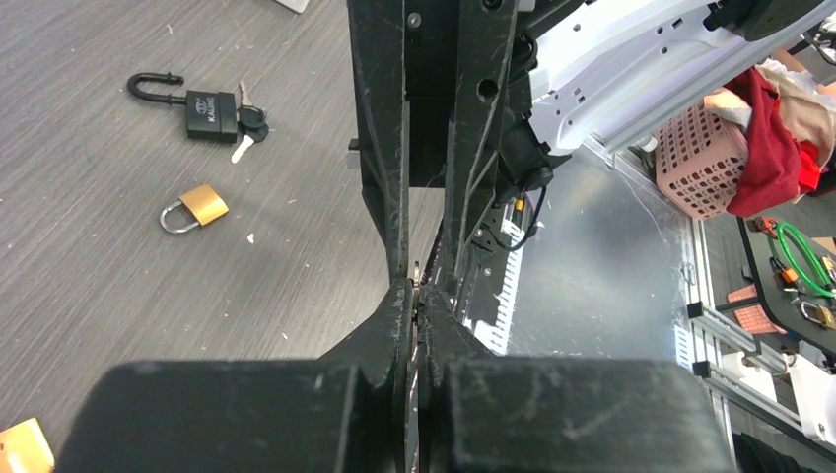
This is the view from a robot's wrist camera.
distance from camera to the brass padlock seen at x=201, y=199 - 16 in
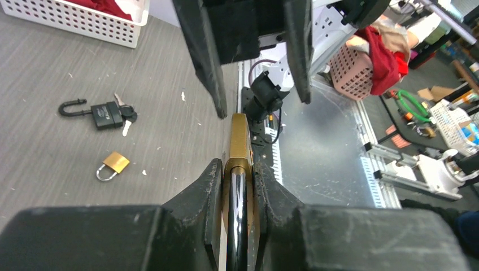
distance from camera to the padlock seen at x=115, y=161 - 18 in
